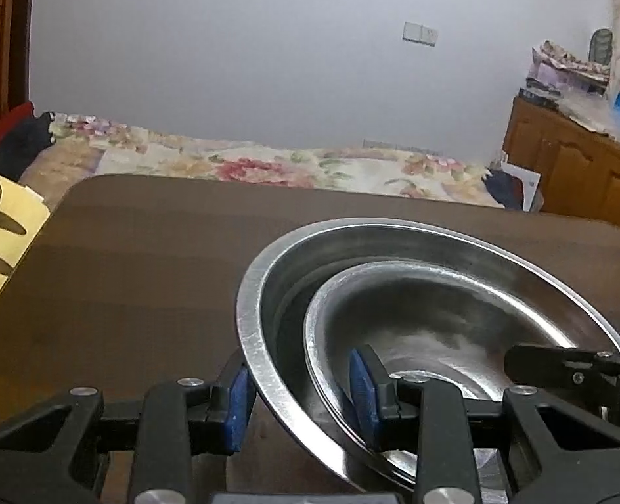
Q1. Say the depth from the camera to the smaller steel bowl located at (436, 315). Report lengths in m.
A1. ~0.222 m

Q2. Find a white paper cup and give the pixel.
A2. not in frame

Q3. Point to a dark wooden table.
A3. (147, 263)

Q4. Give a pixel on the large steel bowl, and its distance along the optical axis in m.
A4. (268, 276), 0.172 m

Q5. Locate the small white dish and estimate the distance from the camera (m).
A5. can't see any small white dish

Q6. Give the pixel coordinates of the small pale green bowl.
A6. small pale green bowl not visible

